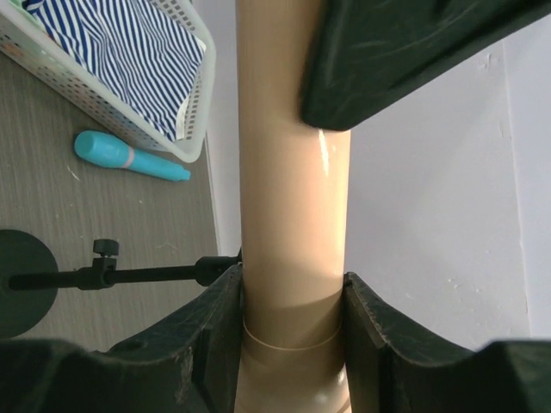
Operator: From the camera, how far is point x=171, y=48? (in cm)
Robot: 61
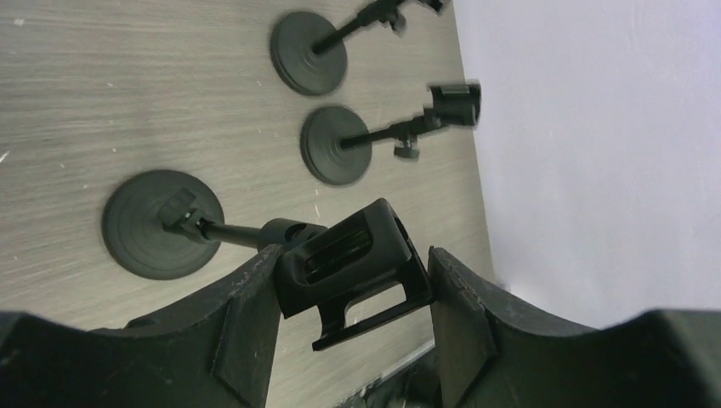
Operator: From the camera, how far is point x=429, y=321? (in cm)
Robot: 62
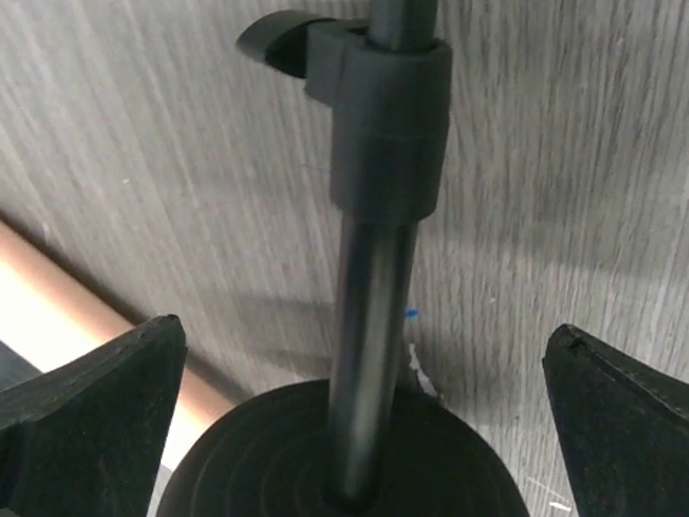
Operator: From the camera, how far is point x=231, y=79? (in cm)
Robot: 16
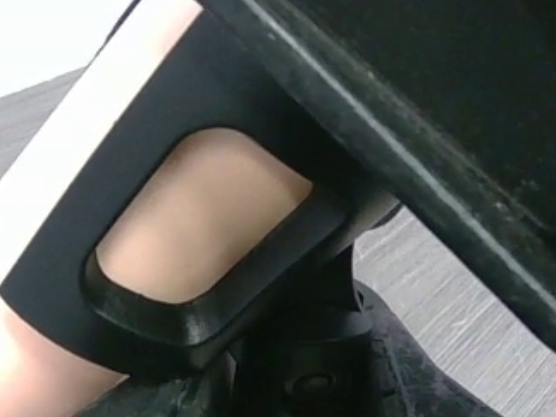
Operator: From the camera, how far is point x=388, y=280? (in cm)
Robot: 52
